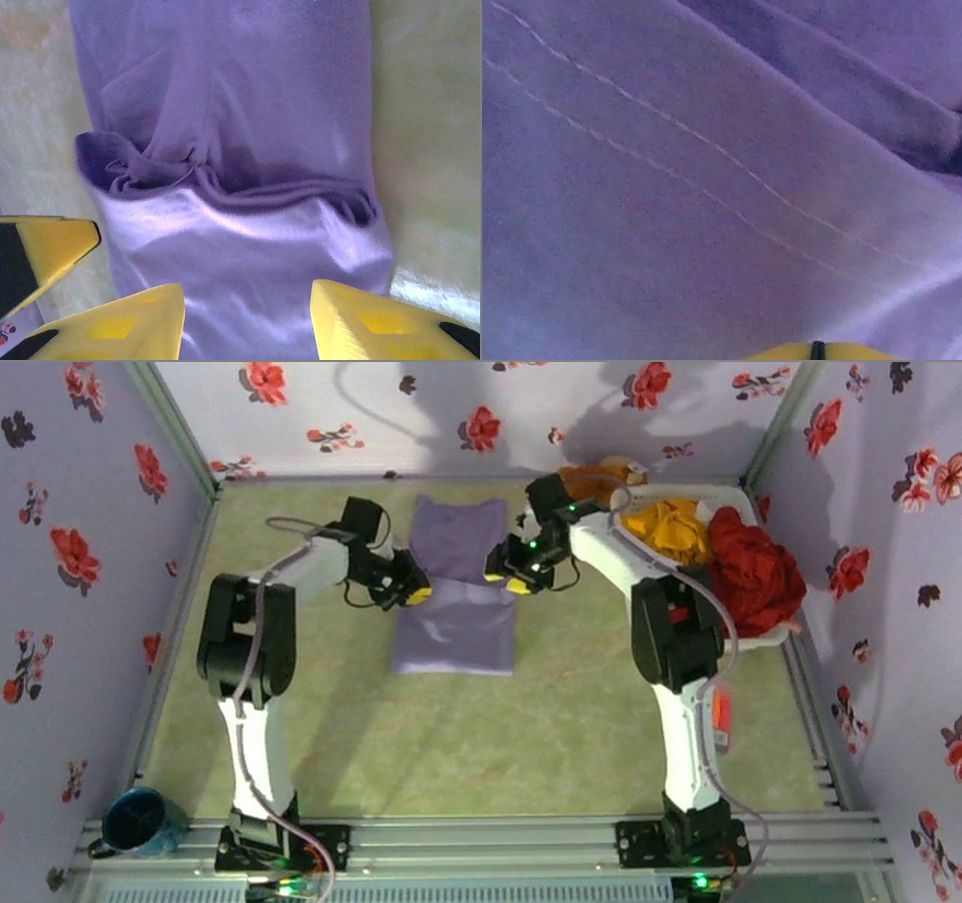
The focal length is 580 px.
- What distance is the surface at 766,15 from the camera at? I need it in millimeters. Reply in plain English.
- The distance from the camera to the surface at 766,15 is 96 millimeters.
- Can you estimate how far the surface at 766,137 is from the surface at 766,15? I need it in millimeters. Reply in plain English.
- A string stretched from the surface at 766,15 to the surface at 766,137 would measure 21 millimeters.
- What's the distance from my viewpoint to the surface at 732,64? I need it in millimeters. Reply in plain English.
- The camera is separated from the surface at 732,64 by 89 millimeters.
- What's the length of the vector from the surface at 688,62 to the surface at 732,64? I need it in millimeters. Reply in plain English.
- Going straight from the surface at 688,62 to the surface at 732,64 covers 7 millimeters.
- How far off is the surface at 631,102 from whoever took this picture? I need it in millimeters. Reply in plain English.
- The estimated depth of the surface at 631,102 from the camera is 91 millimeters.
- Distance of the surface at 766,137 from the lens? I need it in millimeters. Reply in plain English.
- The distance from the camera to the surface at 766,137 is 95 millimeters.
